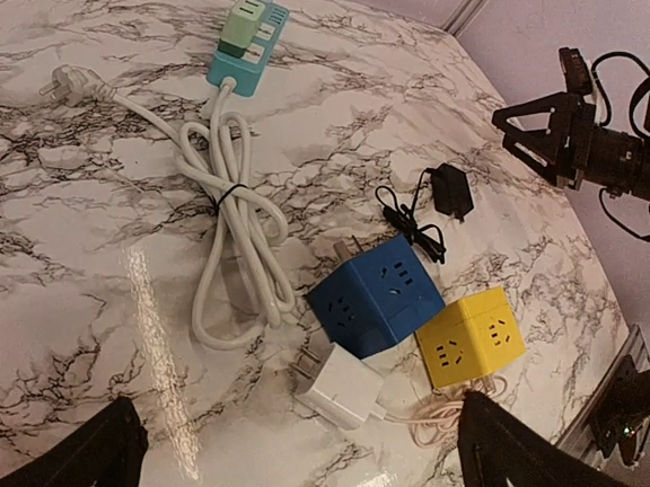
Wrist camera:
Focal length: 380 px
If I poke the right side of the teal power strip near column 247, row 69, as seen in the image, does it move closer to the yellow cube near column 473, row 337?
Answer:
no
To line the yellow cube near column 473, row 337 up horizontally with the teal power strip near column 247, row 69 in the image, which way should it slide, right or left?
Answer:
left
